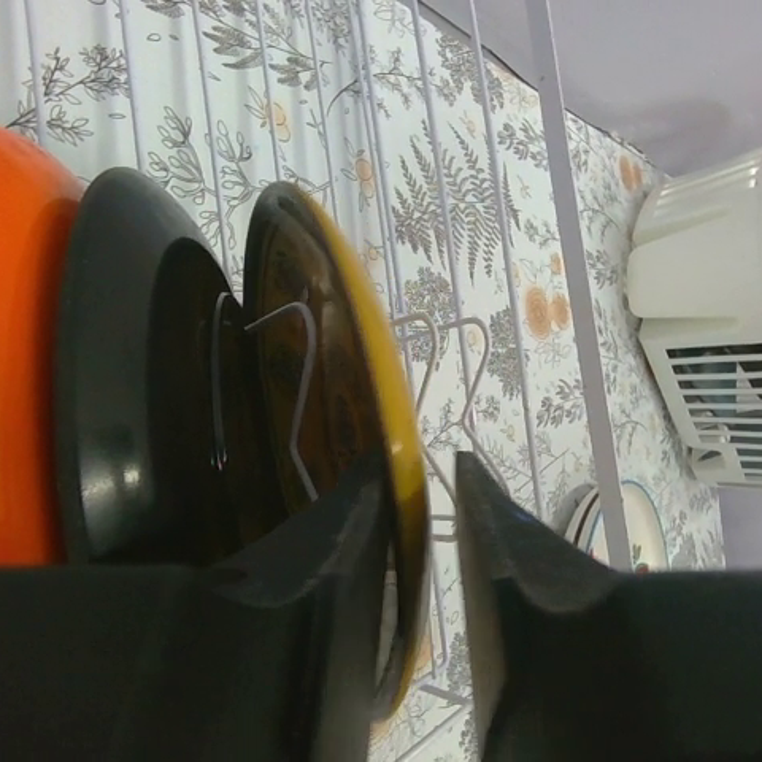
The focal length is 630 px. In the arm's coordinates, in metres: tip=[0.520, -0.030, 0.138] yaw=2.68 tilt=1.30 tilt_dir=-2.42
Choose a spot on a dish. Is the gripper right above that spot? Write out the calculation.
Dish: pixel (3, 199)
Where the gripper would land: (160, 480)
Gap right in the picture ≈ -0.087 m
Gap up in the picture ≈ 0.037 m
Picture right, in the arm's axes = (cos(yaw), sin(yaw)) = (cos(2.68), sin(2.68)) = (-0.895, 0.445)
Picture up, in the arm's axes = (-sin(yaw), cos(yaw)) = (-0.445, -0.895)
Move = gap right · picture right + gap up · picture up = -0.087 · (-0.895, 0.445) + 0.037 · (-0.445, -0.895) = (0.061, -0.072) m
New position = tip + move = (0.520, -0.030) + (0.061, -0.072) = (0.581, -0.102) m
Length of the move = √(0.061² + (-0.072)²) = 0.094 m
Lined up (within 0.02 m)? 0.094 ≥ 0.02, so no
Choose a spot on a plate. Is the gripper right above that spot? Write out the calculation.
Plate: pixel (300, 261)
Where the gripper would land: (160, 480)
Gap right in the picture ≈ -0.026 m, after correcting for the viewing angle (in raw pixels, the point is right of the landing spot)
Gap up in the picture ≈ 0.046 m
Picture right, in the arm's axes = (cos(yaw), sin(yaw)) = (cos(2.68), sin(2.68)) = (-0.895, 0.445)
Picture up, in the arm's axes = (-sin(yaw), cos(yaw)) = (-0.445, -0.895)
Move = gap right · picture right + gap up · picture up = -0.026 · (-0.895, 0.445) + 0.046 · (-0.445, -0.895) = (0.003, -0.053) m
New position = tip + move = (0.520, -0.030) + (0.003, -0.053) = (0.523, -0.083) m
Length of the move = √(0.003² + (-0.053)²) = 0.053 m
Lined up (within 0.02 m)? 0.053 ≥ 0.02, so no
